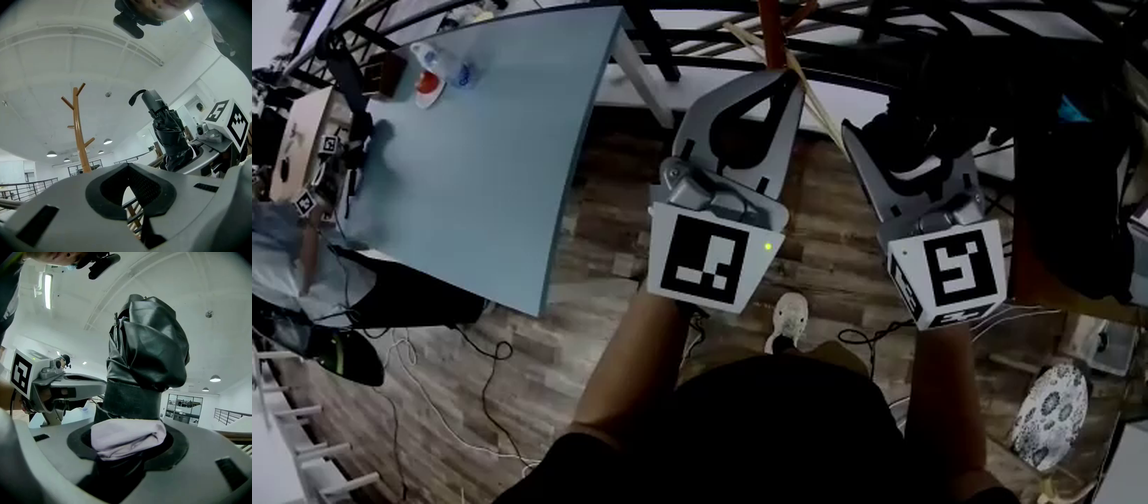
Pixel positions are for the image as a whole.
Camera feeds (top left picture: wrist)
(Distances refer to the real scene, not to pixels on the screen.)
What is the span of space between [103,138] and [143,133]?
3.193 m

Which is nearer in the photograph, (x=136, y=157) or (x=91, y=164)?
(x=136, y=157)

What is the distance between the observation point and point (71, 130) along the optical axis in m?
3.663

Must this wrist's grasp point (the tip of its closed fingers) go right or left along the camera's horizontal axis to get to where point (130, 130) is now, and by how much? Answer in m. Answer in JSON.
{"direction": "right", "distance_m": 0.227}

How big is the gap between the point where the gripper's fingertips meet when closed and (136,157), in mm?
4535

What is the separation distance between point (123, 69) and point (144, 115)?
2.115 metres

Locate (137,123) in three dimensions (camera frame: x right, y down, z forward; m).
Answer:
(0.570, -0.115, 3.792)

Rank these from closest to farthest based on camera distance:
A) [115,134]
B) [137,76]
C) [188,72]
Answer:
[188,72] < [137,76] < [115,134]

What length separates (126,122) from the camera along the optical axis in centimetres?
426.9

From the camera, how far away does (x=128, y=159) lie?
4.813m

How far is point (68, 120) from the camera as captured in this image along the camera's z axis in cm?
303.1

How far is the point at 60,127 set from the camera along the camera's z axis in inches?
121.58

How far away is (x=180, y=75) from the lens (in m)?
1.865

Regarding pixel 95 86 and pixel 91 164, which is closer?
pixel 95 86

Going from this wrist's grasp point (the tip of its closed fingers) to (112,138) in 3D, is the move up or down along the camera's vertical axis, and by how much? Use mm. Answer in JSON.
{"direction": "down", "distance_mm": 930}

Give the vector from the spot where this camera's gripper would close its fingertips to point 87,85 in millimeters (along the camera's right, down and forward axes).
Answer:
(-1280, -1386, 2003)

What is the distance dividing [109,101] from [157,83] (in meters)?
2.113

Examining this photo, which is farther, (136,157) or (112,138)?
(112,138)

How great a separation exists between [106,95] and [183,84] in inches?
97.84

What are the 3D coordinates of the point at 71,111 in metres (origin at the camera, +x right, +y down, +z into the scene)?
(-2.302, -0.616, 2.728)

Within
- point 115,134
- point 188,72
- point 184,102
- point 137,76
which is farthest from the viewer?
point 115,134

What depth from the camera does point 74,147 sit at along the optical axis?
5.276 m

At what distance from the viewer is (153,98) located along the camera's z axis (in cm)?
14.8

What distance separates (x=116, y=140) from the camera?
18.026 feet

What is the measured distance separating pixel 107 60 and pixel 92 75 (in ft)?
2.001

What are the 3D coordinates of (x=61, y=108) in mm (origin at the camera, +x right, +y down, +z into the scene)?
(-2555, -692, 2371)

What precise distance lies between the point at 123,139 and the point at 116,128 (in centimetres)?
84.2
